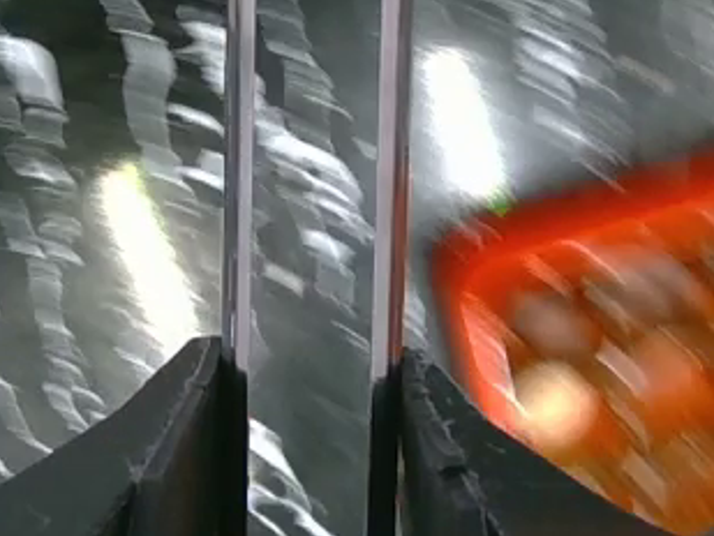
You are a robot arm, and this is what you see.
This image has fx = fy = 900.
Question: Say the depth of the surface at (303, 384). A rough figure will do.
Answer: 36 cm

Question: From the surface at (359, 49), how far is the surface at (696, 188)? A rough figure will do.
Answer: 13 cm

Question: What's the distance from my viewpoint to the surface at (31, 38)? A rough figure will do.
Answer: 32 cm

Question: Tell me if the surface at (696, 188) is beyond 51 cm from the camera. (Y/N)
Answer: N

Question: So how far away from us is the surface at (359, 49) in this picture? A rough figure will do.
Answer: 33 cm

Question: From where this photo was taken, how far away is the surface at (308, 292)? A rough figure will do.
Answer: 35 cm

